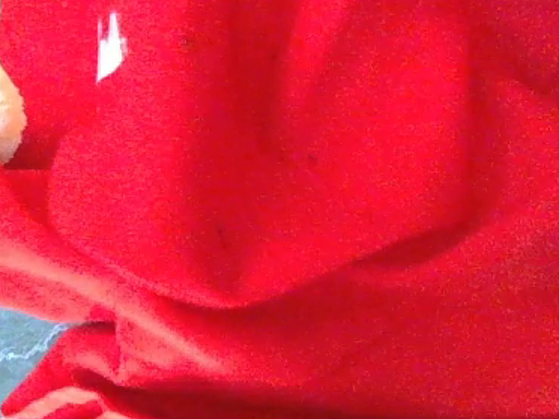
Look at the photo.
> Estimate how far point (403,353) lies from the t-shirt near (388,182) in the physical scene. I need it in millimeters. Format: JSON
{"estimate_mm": 36}
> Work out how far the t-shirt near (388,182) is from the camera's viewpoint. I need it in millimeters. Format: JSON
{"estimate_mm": 116}
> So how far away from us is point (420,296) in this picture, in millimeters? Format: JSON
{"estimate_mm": 120}
